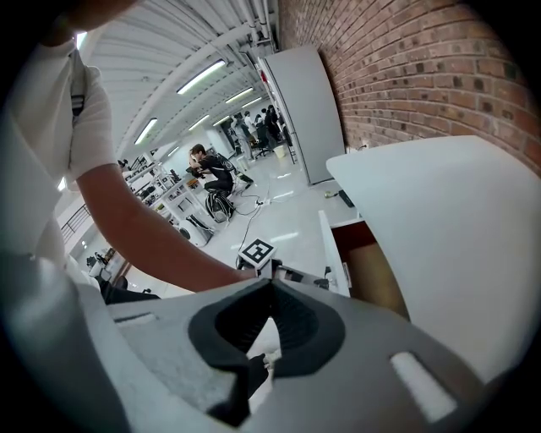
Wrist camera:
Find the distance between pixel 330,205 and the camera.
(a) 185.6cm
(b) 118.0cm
(b)
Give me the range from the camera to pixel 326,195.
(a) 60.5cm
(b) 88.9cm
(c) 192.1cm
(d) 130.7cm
(d)
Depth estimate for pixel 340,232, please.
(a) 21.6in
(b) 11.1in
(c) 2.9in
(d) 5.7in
(b)
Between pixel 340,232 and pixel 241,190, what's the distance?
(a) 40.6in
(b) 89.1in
(b)
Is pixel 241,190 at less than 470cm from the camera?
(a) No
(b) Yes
(b)
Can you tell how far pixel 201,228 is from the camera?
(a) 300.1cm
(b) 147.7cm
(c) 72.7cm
(b)
